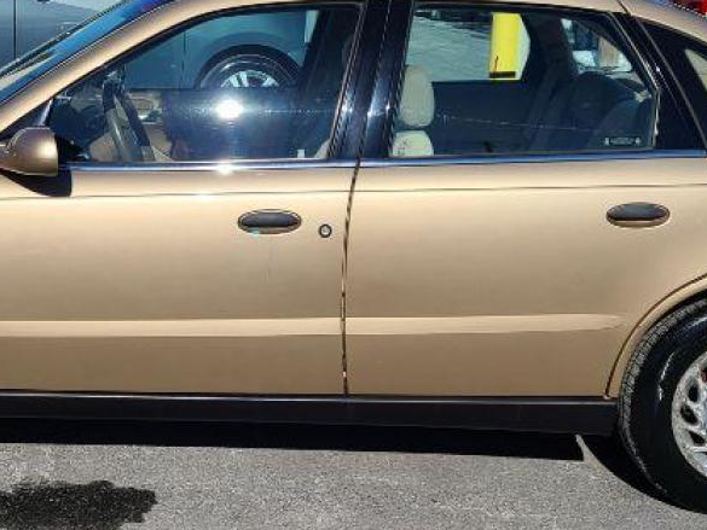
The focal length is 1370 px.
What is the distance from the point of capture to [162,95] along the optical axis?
3.93m

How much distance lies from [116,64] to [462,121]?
3.34ft

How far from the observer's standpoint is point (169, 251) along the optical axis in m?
3.74

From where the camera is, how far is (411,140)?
3.90m

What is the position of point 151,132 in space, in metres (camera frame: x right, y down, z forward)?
(-0.58, -0.38, 3.90)

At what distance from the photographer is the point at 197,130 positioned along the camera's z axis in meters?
3.87

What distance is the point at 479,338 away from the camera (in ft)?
12.7

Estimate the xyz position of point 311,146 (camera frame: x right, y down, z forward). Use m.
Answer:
(-0.12, -0.33, 3.85)

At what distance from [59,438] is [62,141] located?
42.6 inches

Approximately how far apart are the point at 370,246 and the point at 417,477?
884mm

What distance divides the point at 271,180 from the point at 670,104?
1.18 meters

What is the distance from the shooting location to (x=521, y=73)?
4.20m

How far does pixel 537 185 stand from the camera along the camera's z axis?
12.6 ft

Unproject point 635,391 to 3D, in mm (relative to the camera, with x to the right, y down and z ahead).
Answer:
(796, 358, 3981)

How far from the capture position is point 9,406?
388 centimetres

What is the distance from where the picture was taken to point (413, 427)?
14.1 feet

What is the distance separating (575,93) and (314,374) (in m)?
1.16

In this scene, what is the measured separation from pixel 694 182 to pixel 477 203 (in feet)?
2.02
